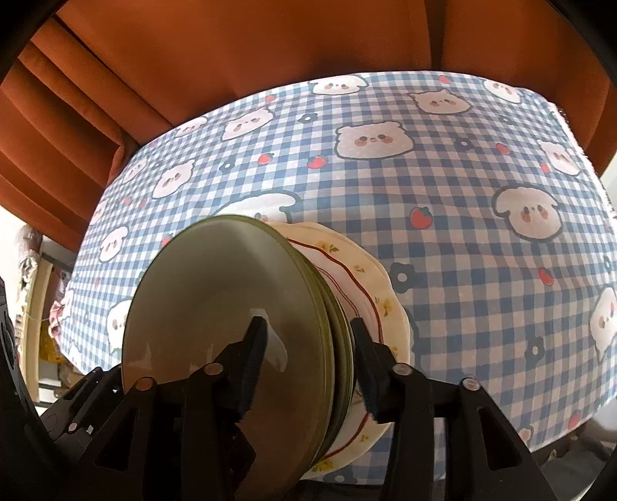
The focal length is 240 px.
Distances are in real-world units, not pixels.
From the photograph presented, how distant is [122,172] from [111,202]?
0.113 m

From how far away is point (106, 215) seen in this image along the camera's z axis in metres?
0.412

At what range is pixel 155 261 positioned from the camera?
11.1 cm

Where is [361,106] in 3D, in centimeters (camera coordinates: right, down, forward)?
(8.5, -24.3, 30.1)

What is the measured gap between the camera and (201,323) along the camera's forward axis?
0.424 ft

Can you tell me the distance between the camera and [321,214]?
240mm

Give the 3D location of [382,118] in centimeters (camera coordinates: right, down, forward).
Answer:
(10.8, -20.7, 27.9)

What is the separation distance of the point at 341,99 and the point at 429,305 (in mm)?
340

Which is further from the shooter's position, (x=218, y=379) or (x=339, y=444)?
(x=339, y=444)

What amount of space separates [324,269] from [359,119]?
0.252 meters

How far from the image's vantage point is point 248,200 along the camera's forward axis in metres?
0.277

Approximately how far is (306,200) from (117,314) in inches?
13.02

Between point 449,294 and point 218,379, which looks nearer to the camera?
point 218,379

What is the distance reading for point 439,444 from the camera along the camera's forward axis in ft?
0.436

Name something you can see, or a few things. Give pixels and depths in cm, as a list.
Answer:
- blue-and-white checked cloth (463, 193): 20.7 cm

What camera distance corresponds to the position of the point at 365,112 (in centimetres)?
29.3

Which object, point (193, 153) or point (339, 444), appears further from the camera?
point (193, 153)

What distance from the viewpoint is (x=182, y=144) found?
0.406 metres
